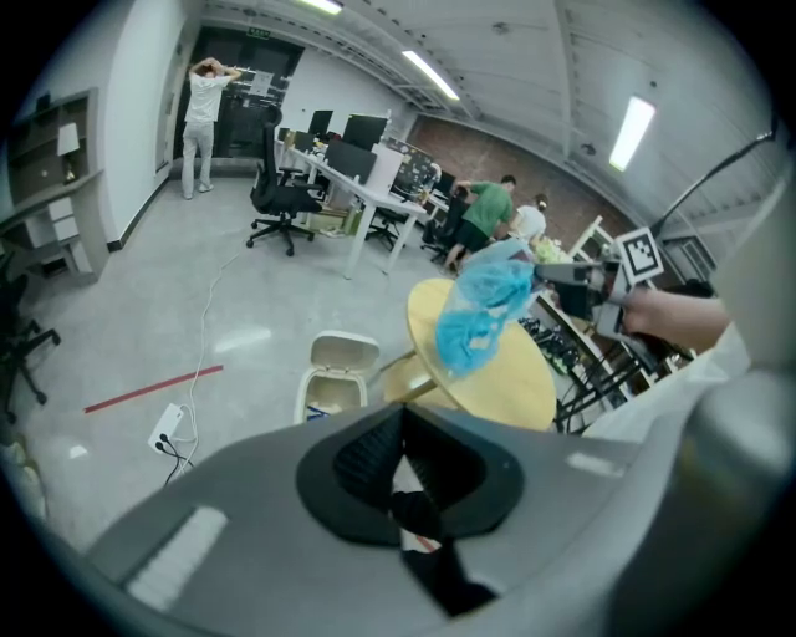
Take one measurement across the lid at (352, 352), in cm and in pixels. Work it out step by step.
Physical size ≈ 17.9 cm
Opposite edges: (312, 347), (376, 356)
Apparent size = √((376 − 312)² + (356 − 347)²) = 65 px
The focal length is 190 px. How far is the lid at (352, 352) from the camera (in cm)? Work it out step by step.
Distance from the camera = focal length × physical size ÷ apparent size = 190 × 17.9 ÷ 65 = 52.3 cm
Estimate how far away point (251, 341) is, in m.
0.879
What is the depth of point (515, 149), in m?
2.550
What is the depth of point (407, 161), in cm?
115.1
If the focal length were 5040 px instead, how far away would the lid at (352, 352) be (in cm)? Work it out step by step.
Distance from the camera = focal length × physical size ÷ apparent size = 5040 × 17.9 ÷ 65 = 1387.9 cm
